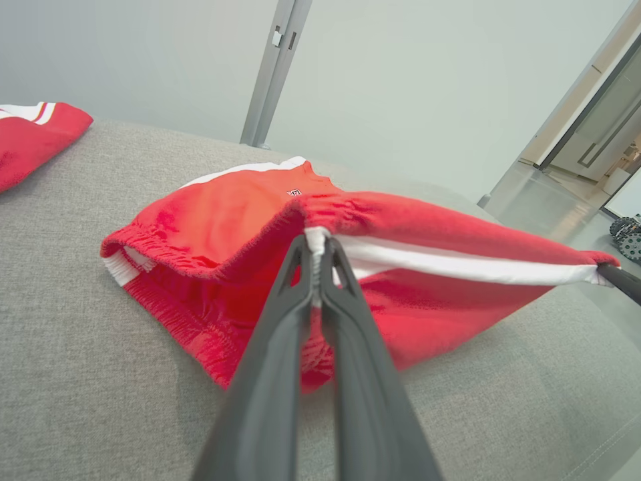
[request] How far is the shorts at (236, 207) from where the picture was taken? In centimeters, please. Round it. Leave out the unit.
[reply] 27
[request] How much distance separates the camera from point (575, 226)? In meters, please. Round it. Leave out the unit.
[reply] 2.76
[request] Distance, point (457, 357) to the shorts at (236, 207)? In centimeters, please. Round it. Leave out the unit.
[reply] 22
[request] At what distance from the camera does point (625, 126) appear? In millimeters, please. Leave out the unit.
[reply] 3672
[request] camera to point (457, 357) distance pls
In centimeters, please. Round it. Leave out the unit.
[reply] 28
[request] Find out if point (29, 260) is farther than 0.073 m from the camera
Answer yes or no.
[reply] yes
